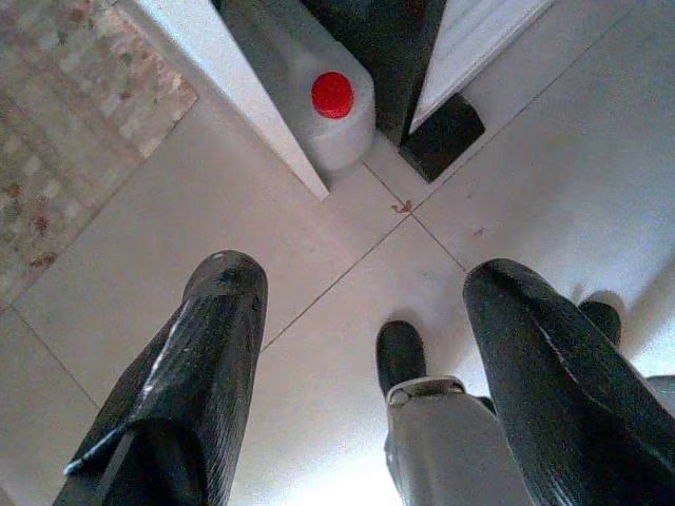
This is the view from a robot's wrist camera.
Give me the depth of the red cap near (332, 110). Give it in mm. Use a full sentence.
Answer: In this image, the depth of the red cap near (332, 110) is roughly 449 mm.
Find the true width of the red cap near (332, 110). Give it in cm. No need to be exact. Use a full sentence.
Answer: Width-wise, the red cap near (332, 110) comes in at 4 cm.
